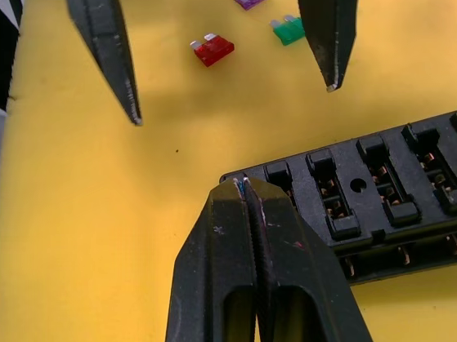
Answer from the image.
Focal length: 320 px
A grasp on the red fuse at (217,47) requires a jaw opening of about 2 cm.
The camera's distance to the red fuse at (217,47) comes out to 17 cm.
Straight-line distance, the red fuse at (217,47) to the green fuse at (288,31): 4 cm.
